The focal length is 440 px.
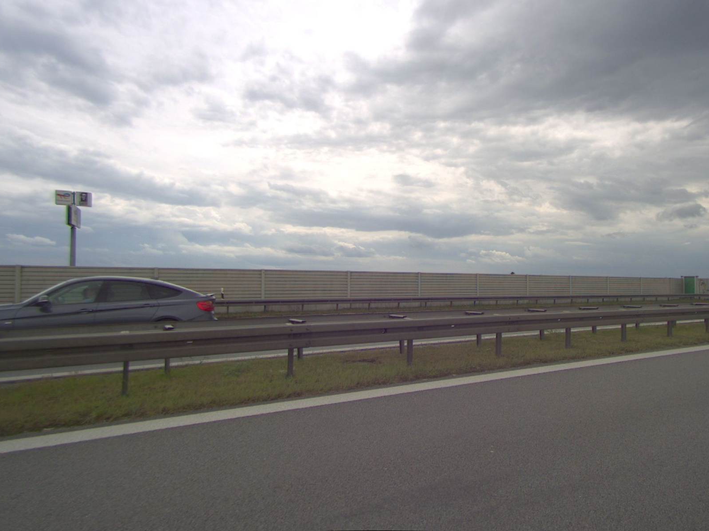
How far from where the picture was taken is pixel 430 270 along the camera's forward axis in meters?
28.2

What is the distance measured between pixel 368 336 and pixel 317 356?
5.45 ft

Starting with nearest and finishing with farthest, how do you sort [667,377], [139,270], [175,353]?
1. [175,353]
2. [667,377]
3. [139,270]

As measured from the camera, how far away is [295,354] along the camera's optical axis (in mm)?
7253

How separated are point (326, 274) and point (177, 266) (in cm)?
771

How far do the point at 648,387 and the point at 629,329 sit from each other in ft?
22.5

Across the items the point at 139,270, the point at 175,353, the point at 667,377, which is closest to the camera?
the point at 175,353

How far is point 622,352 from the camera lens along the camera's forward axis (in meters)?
8.09

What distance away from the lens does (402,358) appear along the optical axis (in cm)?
753

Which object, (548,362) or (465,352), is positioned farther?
(465,352)

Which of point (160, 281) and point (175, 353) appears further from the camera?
point (160, 281)

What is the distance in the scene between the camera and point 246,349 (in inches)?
217

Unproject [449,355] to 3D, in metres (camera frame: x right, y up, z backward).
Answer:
(1.70, -1.54, -7.71)

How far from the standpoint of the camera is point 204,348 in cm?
527

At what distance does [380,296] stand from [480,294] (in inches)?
300

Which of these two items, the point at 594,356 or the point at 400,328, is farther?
the point at 594,356

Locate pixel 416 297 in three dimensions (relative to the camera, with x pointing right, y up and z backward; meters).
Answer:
(3.73, -1.85, -26.03)

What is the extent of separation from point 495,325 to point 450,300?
2183 cm

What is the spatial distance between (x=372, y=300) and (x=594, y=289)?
22595 mm

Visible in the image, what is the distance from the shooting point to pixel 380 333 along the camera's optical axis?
6.42m

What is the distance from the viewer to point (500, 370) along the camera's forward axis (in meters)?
6.52

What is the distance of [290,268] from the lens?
78.3ft

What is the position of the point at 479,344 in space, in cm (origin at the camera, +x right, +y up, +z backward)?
(263, -158, -898)
